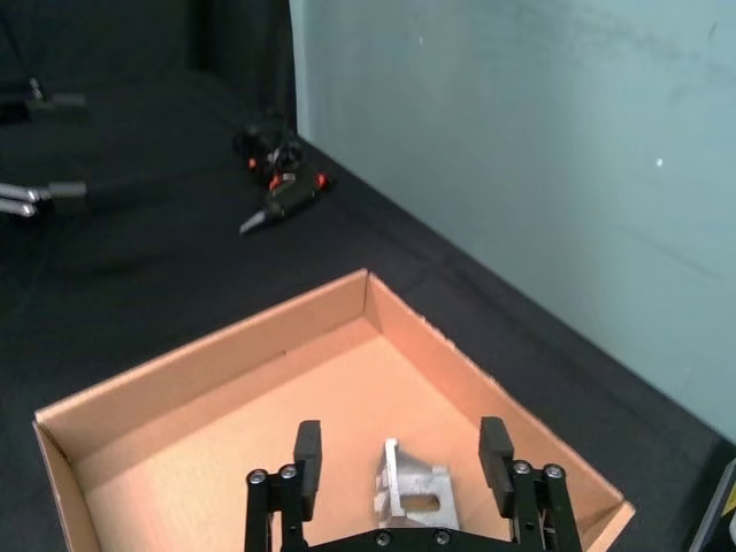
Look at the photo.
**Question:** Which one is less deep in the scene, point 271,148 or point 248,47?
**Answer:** Point 271,148

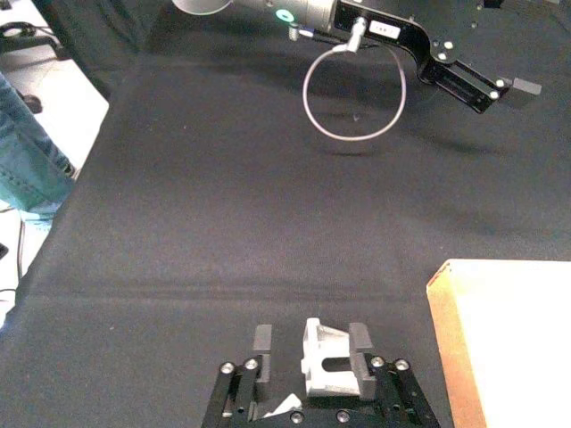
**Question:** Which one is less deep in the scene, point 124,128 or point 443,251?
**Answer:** Point 443,251

